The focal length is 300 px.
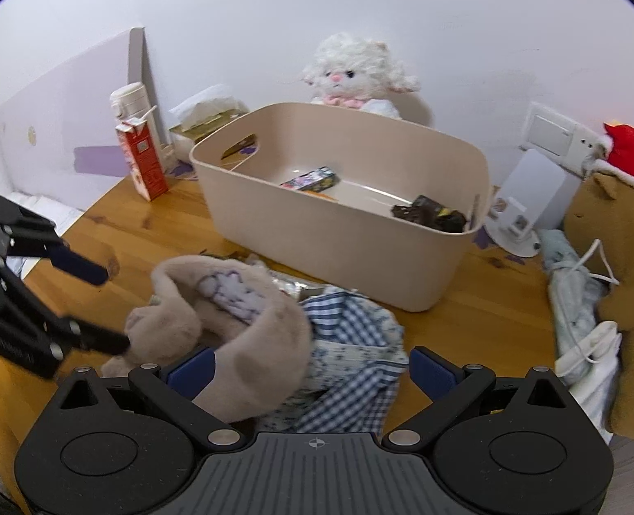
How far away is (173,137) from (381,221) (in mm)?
465

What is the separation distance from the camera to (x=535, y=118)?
36.3cm

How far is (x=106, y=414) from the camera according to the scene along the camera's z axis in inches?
2.08

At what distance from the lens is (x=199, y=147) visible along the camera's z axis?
1.000 ft

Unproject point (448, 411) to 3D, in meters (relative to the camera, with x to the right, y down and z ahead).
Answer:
(0.032, 0.037, 0.062)

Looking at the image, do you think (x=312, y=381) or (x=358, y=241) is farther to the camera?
(x=358, y=241)

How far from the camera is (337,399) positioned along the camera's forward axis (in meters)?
0.186

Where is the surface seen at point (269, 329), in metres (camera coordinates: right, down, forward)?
(-0.027, 0.041, 0.169)

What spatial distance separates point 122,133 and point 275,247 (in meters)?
0.304

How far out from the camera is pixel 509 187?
336 millimetres

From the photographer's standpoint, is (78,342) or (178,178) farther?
(178,178)

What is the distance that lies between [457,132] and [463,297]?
305 millimetres

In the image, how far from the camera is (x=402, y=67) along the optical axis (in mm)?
360

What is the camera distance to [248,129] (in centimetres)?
37.4

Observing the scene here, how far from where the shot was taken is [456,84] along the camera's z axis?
15.53 inches

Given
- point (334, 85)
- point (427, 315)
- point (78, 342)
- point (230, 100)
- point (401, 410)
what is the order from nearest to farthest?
1. point (78, 342)
2. point (401, 410)
3. point (427, 315)
4. point (334, 85)
5. point (230, 100)

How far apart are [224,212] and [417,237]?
0.657 feet

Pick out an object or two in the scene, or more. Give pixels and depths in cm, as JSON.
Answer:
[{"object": "red carton", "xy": [144, 158], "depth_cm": 39.5}, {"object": "white stand", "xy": [527, 207], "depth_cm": 31.6}, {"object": "blue checked cloth", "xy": [351, 346], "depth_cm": 19.5}, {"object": "beige bin", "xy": [351, 244], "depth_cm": 24.7}, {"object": "white plush lamb", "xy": [354, 76], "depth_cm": 35.7}]
